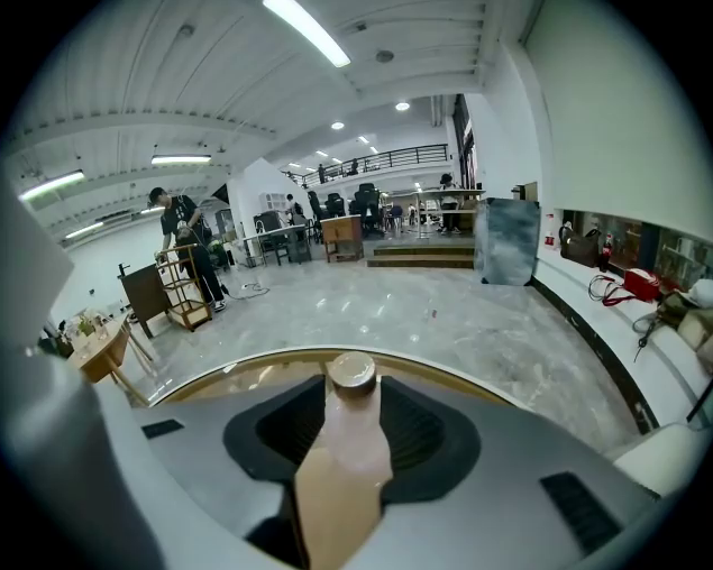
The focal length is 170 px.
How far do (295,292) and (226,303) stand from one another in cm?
93.8

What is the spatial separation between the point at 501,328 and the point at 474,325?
0.568 ft

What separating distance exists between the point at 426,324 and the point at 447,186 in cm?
354.0

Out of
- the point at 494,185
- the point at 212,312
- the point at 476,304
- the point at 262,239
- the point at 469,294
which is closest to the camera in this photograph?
the point at 476,304

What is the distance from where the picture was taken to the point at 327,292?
1.724m

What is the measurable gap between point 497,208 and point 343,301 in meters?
1.606

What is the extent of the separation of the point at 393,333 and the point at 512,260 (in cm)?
136.0

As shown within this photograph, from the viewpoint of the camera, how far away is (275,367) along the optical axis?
25.1 cm

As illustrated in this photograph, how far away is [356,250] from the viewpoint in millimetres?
2857

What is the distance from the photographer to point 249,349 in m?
0.955

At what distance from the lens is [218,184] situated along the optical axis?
3.727 m

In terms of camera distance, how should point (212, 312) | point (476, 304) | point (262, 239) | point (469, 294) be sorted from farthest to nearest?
1. point (262, 239)
2. point (212, 312)
3. point (469, 294)
4. point (476, 304)

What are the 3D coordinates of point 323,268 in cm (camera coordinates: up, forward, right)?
(26.0, 267.2, -52.0)

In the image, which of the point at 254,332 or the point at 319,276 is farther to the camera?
the point at 319,276

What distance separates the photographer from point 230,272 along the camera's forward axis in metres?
3.811

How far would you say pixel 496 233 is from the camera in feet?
4.040

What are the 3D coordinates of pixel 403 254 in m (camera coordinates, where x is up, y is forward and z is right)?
(0.460, 2.450, 0.700)

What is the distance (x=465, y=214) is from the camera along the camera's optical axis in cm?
299.5

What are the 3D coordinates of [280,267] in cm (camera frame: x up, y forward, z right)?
(36.2, 330.9, -156.8)

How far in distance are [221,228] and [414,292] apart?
600.0 centimetres

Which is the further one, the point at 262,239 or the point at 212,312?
the point at 262,239

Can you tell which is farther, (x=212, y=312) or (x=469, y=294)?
(x=212, y=312)

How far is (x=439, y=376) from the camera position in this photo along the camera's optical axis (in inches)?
7.54
